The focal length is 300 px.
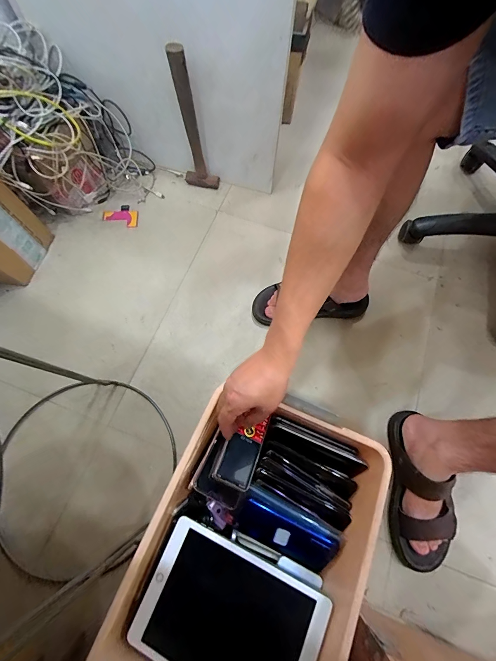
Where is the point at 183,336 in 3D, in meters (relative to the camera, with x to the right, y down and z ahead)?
(-0.150, 0.014, 0.686)

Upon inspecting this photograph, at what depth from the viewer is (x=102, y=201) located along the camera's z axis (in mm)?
807

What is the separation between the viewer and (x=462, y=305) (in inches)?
28.30

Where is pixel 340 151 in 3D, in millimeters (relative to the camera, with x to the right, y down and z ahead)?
(89, -172, 285)

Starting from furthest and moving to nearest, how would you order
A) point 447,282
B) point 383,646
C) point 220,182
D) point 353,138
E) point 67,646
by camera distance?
1. point 220,182
2. point 447,282
3. point 67,646
4. point 383,646
5. point 353,138

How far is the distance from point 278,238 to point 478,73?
0.516 meters

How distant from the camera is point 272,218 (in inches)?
31.18

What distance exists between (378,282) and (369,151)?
0.533m

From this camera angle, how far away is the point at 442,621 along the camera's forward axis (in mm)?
507

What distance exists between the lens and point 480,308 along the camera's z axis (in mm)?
713

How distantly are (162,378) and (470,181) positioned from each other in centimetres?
99.1

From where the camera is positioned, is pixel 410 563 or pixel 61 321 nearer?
pixel 410 563

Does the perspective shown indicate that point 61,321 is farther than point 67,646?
Yes

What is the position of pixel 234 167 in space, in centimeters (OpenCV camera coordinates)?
(-3.5, -41.2, 74.7)

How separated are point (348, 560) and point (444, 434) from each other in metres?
0.257

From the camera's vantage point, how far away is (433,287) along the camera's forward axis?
74.7 centimetres

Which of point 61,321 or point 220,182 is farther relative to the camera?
point 220,182

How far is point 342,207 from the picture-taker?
0.308 meters

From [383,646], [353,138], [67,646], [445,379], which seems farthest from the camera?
[445,379]

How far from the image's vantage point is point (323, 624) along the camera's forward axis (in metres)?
0.388

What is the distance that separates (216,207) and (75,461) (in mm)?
685

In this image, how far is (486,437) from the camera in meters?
0.433

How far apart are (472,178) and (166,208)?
0.870m
